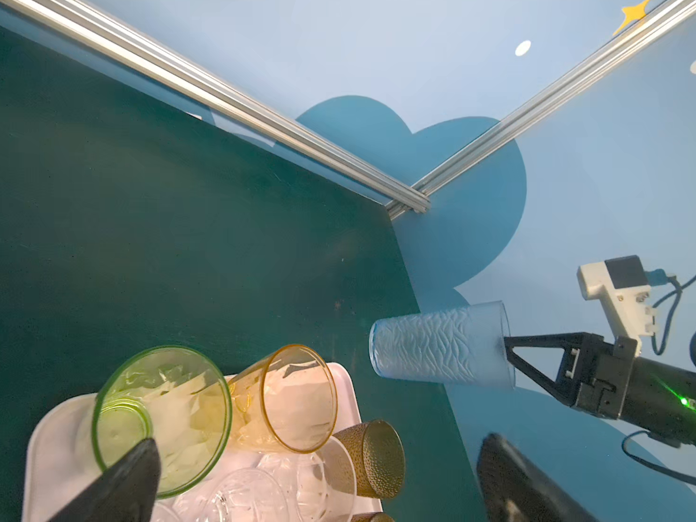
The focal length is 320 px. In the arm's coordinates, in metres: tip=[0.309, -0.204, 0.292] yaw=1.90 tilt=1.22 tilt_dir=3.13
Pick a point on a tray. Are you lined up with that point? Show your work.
Tray: pixel (60, 471)
Where the gripper would land if it went straight down: (95, 477)
Offset right in the image ~ -0.027 m
Offset up in the image ~ 0.003 m
Image right, in the arm's axes = (cos(yaw), sin(yaw)) = (cos(1.90), sin(1.90)) = (-0.323, 0.946)
Image up, in the arm's axes = (-sin(yaw), cos(yaw)) = (-0.946, -0.323)
Move = offset right * image right + offset up * image up = -0.027 * (-0.323, 0.946) + 0.003 * (-0.946, -0.323) = (0.006, -0.027) m
Target = tip + move = (0.309, -0.204) + (0.006, -0.027) = (0.315, -0.231) m
Length of the move = sqrt(0.006**2 + (-0.027)**2) = 0.028 m
Lined up (within 0.02 m)? 0.028 >= 0.02, so no
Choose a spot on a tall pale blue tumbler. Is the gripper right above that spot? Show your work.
Tall pale blue tumbler: pixel (446, 346)
Where the gripper would land if it went straight down: (95, 477)
Offset right in the image ~ 0.254 m
Offset up in the image ~ 0.113 m
Image right, in the arm's axes = (cos(yaw), sin(yaw)) = (cos(1.90), sin(1.90)) = (-0.323, 0.946)
Image up, in the arm's axes = (-sin(yaw), cos(yaw)) = (-0.946, -0.323)
Move = offset right * image right + offset up * image up = 0.254 * (-0.323, 0.946) + 0.113 * (-0.946, -0.323) = (-0.189, 0.204) m
Target = tip + move = (0.309, -0.204) + (-0.189, 0.204) = (0.120, 0.000) m
Length of the move = sqrt((-0.189)**2 + 0.204**2) = 0.278 m
Lined up (within 0.02 m)? 0.278 >= 0.02, so no
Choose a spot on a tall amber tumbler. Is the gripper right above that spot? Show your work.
Tall amber tumbler: pixel (283, 391)
Where the gripper would land if it went straight down: (95, 477)
Offset right in the image ~ 0.105 m
Offset up in the image ~ 0.061 m
Image right, in the arm's axes = (cos(yaw), sin(yaw)) = (cos(1.90), sin(1.90)) = (-0.323, 0.946)
Image up, in the arm's axes = (-sin(yaw), cos(yaw)) = (-0.946, -0.323)
Move = offset right * image right + offset up * image up = 0.105 * (-0.323, 0.946) + 0.061 * (-0.946, -0.323) = (-0.092, 0.080) m
Target = tip + move = (0.309, -0.204) + (-0.092, 0.080) = (0.217, -0.124) m
Length of the move = sqrt((-0.092)**2 + 0.080**2) = 0.122 m
Lined up (within 0.02 m)? 0.122 >= 0.02, so no
